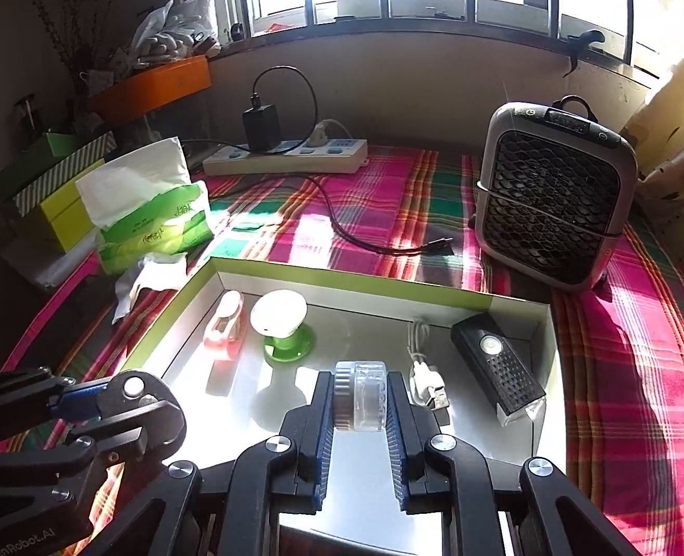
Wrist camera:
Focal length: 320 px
- Which object, the spot at [303, 518] or the spot at [419, 36], has more distance to the camera?
a: the spot at [419, 36]
b: the spot at [303, 518]
- a
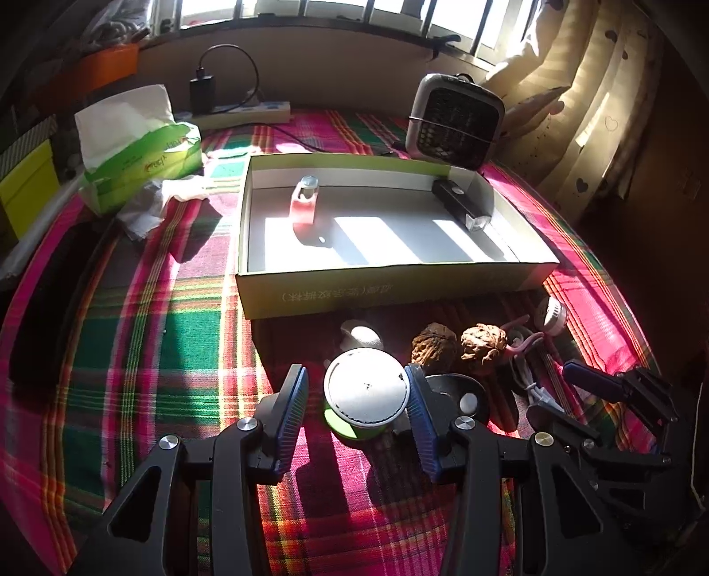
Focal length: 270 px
- Which object, the spot at [150, 278] or the spot at [418, 468], has more distance to the camera?
a: the spot at [418, 468]
b: the spot at [150, 278]
- b
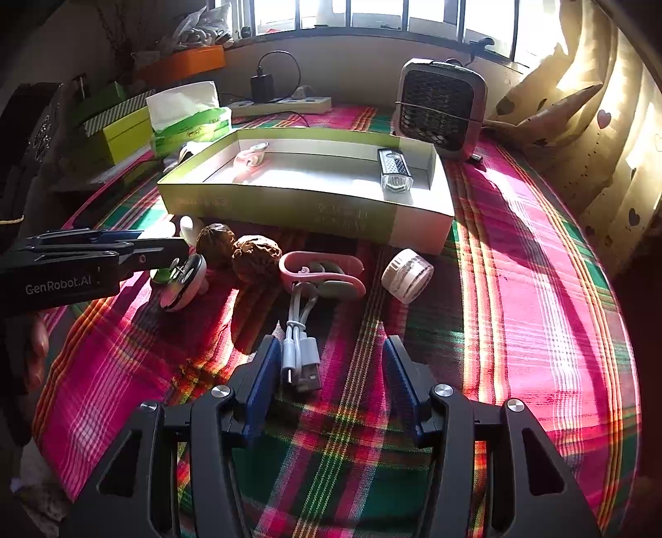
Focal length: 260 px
- Which object, the spot at [183, 167] or the spot at [291, 156], has more distance to the camera?
a: the spot at [183, 167]
b: the spot at [291, 156]
- b
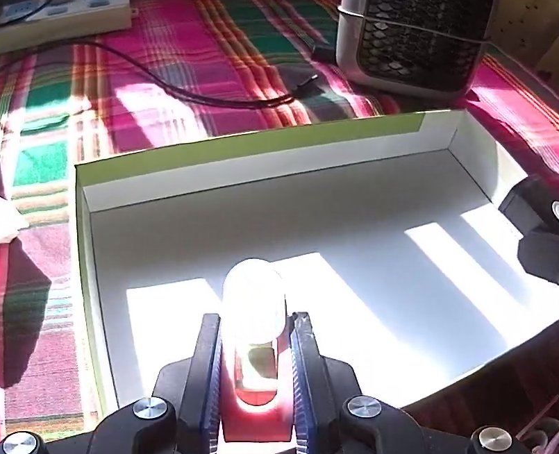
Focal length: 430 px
- Which object, the spot at [473, 177] or the spot at [212, 213], has more distance to the camera?
a: the spot at [473, 177]
b: the spot at [212, 213]
- a
